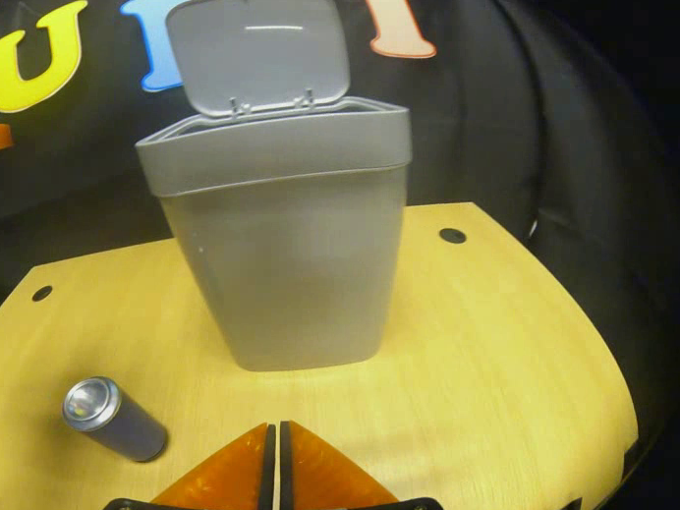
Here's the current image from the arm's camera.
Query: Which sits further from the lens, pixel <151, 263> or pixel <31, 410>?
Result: Pixel <151, 263> sits farther back.
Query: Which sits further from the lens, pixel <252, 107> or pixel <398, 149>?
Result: Pixel <252, 107> sits farther back.
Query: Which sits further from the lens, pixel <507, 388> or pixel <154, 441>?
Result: Pixel <507, 388> sits farther back.
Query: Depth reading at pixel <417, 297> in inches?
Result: Looks like 17.3 inches.
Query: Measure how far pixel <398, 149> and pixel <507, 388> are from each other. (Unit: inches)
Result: ~12.3 inches
